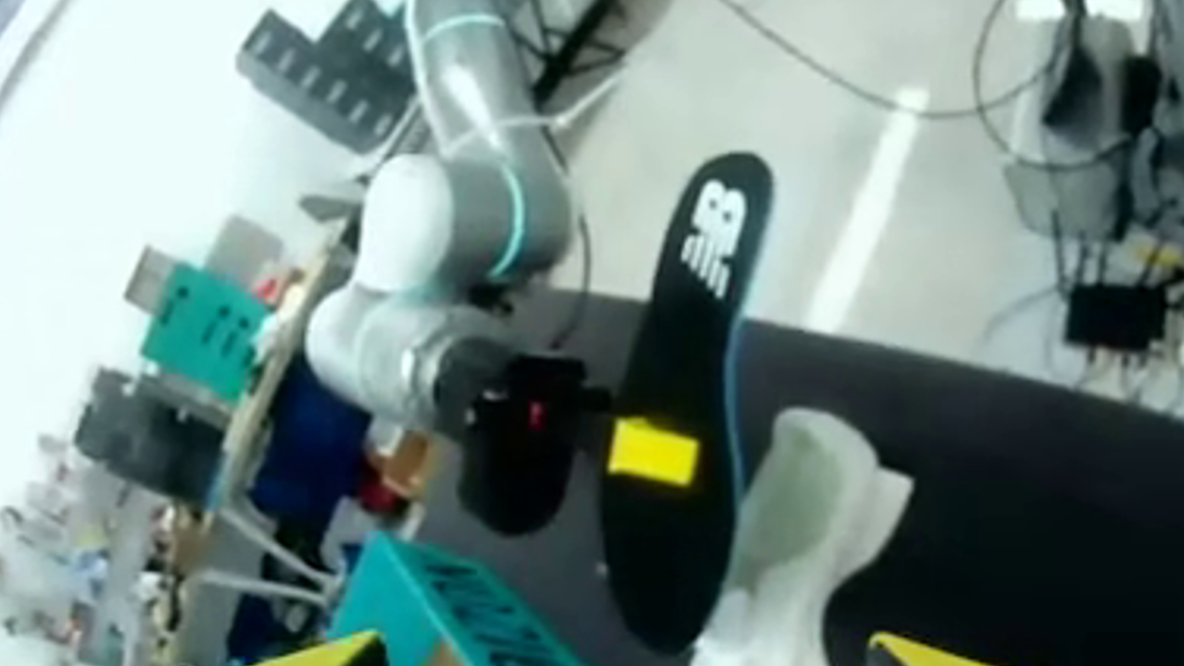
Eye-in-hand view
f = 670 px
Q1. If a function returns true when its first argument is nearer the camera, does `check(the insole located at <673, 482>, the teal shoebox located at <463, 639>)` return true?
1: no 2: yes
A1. 2

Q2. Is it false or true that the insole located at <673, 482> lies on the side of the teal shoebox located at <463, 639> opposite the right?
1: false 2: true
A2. 1

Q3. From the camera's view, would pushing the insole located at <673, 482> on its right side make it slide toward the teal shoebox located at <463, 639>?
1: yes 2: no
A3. 1

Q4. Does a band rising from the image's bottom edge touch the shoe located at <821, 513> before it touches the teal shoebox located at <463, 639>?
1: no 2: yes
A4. 1

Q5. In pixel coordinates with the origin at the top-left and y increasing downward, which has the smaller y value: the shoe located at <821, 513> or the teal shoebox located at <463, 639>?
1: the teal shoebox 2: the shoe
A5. 2

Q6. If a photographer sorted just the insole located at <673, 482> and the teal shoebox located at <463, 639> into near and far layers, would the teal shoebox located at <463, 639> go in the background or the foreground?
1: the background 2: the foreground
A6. 1

